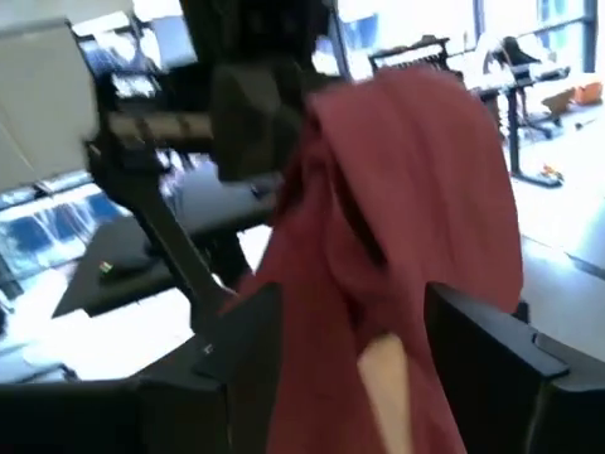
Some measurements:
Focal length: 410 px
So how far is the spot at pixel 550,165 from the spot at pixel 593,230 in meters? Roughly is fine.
Approximately 1.0 m
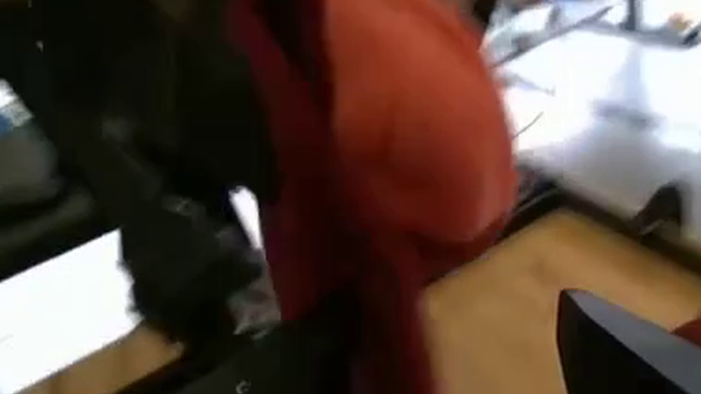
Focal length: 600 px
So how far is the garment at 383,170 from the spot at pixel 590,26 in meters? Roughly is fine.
Approximately 3.6 m
